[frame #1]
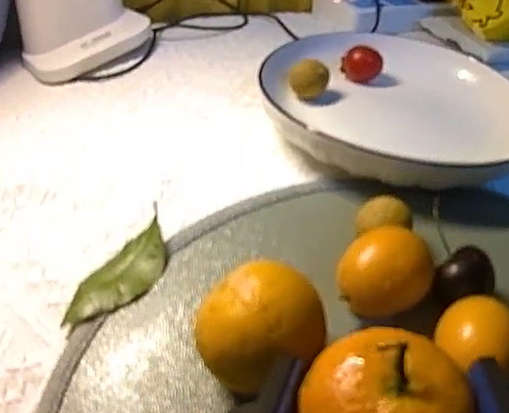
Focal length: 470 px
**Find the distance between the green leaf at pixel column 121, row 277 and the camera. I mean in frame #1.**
19.0 cm

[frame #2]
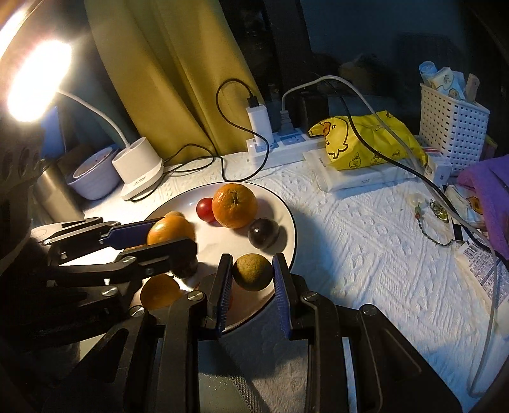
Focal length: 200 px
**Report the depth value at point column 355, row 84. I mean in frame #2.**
32.5 cm

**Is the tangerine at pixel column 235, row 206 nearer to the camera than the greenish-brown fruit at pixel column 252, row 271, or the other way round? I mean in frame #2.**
the greenish-brown fruit

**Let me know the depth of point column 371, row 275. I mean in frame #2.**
13.1 cm

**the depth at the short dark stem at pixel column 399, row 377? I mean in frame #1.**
8.9 cm

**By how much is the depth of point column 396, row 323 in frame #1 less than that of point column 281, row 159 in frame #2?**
10.4 cm

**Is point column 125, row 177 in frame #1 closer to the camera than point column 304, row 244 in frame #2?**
no

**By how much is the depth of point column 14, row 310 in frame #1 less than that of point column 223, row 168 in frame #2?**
14.1 cm

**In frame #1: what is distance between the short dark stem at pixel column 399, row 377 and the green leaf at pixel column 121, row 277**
13.3 cm

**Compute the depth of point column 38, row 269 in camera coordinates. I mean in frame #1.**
19.6 cm

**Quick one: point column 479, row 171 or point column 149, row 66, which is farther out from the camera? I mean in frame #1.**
point column 149, row 66

